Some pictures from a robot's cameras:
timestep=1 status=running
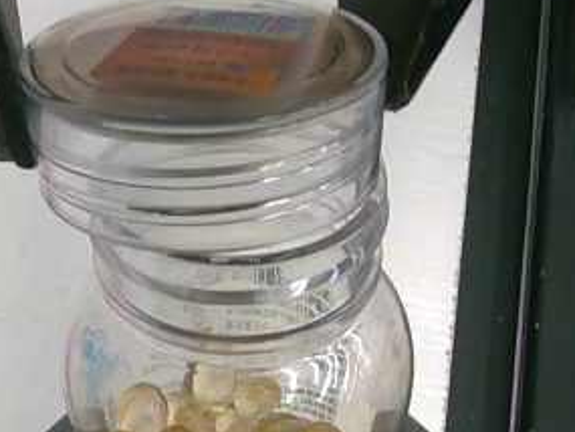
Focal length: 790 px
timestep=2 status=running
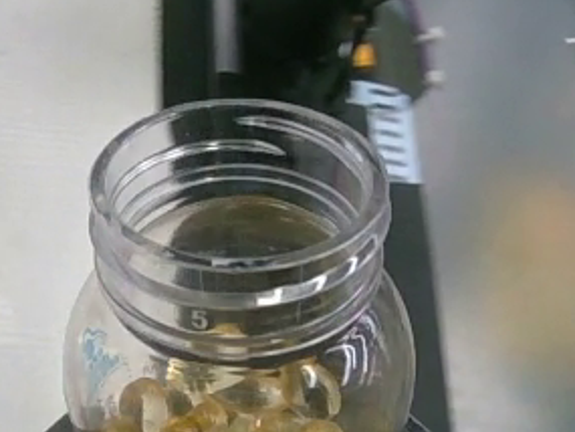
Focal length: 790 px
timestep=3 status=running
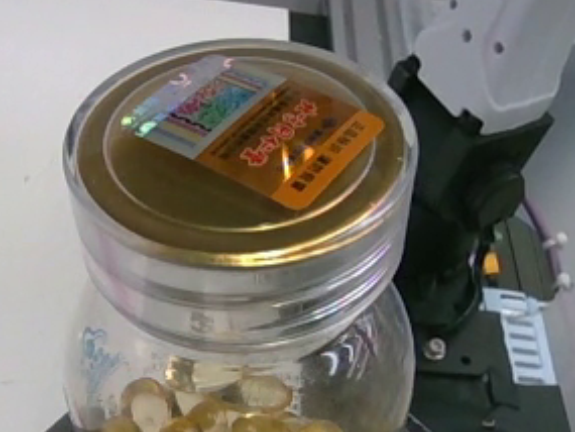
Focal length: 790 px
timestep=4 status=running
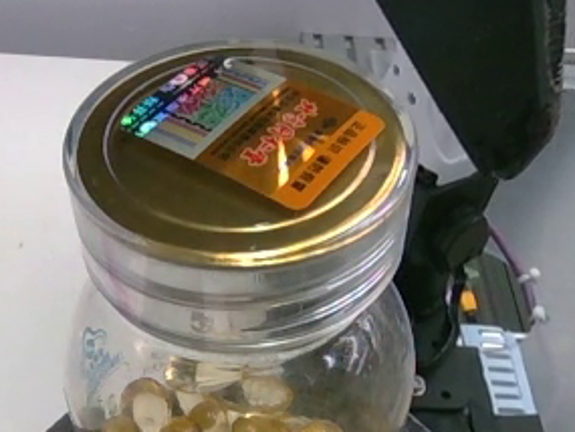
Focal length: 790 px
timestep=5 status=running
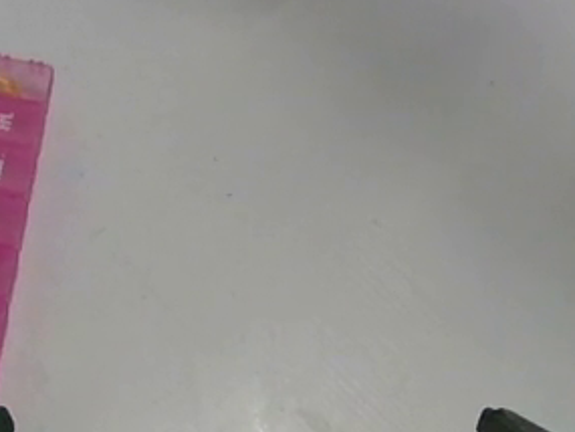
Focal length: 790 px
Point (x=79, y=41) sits 47.9 centimetres from the camera.
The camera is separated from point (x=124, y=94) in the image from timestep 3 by 9.6 centimetres.
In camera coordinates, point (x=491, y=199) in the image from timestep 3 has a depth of 42.8 centimetres.
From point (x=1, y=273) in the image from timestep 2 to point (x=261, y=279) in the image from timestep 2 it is 33.5 centimetres.
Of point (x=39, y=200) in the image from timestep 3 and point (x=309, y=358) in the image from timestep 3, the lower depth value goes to point (x=309, y=358) in the image from timestep 3.
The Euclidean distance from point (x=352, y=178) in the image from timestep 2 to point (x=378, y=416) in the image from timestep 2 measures 3.4 centimetres.
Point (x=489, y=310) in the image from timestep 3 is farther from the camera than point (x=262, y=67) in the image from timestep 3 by 42.1 centimetres.
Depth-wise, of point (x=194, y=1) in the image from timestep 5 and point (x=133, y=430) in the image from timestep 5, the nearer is point (x=133, y=430) in the image from timestep 5.
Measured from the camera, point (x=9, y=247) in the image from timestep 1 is 33.6 centimetres away.
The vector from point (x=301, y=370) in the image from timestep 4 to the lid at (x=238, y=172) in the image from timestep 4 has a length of 2.6 centimetres.
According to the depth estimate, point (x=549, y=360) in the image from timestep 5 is 45.9 centimetres from the camera.
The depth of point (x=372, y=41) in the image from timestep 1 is 9.6 centimetres.
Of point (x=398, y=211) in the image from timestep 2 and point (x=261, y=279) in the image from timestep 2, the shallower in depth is point (x=261, y=279) in the image from timestep 2.
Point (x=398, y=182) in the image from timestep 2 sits 50.1 centimetres from the camera.
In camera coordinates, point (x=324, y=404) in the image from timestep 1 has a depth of 10.2 centimetres.
